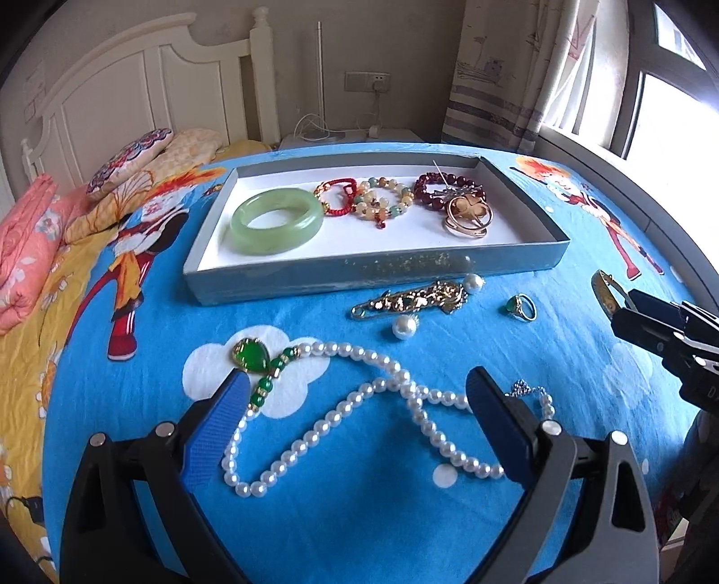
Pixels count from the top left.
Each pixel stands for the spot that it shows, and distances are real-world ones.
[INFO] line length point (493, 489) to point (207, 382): 163 millimeters
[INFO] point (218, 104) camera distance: 758 millimeters
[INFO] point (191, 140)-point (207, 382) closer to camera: point (207, 382)
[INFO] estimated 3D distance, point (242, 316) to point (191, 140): 935 millimeters
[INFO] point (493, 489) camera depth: 99 millimeters
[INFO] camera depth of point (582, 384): 131 millimeters
